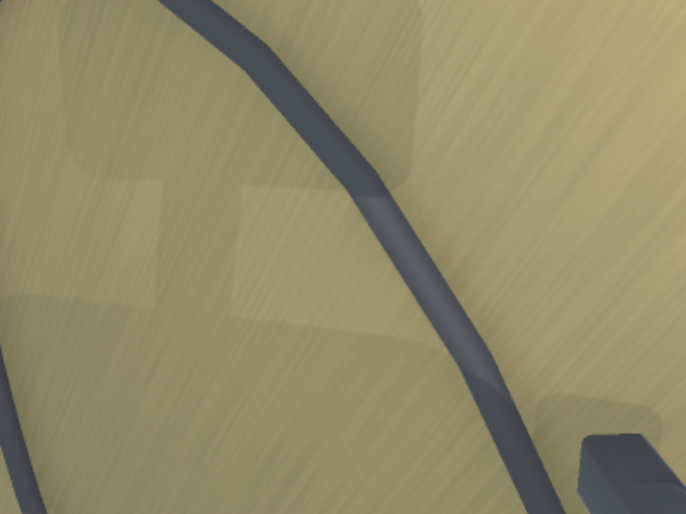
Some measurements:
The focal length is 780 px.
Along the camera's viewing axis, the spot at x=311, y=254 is 13.9 cm out.
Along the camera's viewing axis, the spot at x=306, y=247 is 13.9 cm out.
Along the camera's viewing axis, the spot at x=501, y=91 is 11.5 cm out.
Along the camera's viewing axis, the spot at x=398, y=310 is 13.7 cm out.
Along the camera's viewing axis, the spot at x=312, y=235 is 13.8 cm out.
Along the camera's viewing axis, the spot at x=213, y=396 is 16.2 cm out.
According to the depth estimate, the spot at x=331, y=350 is 14.5 cm from the camera.
